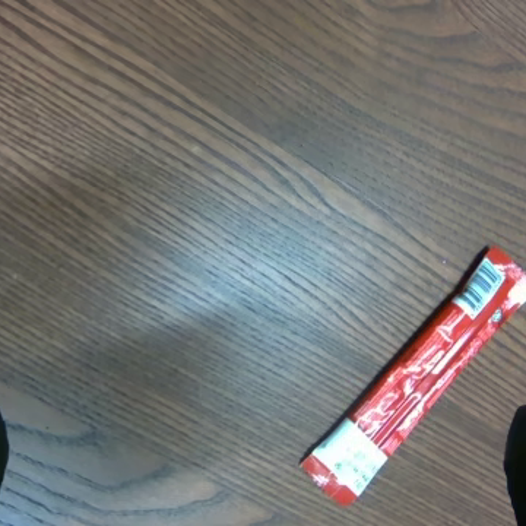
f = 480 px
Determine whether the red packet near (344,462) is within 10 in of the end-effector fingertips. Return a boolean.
true
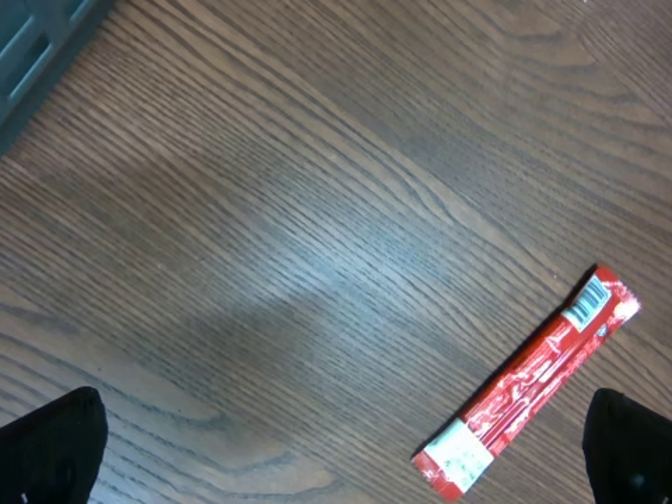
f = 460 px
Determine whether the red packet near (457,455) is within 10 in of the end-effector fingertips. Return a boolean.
true
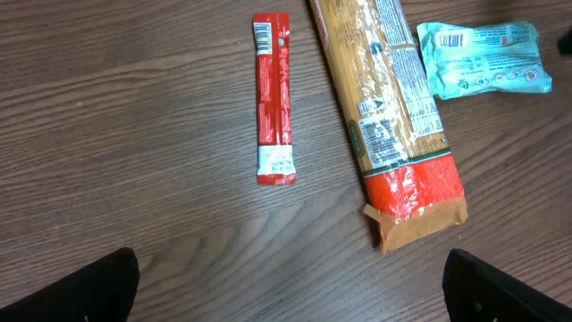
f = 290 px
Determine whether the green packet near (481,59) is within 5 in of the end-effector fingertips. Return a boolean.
false
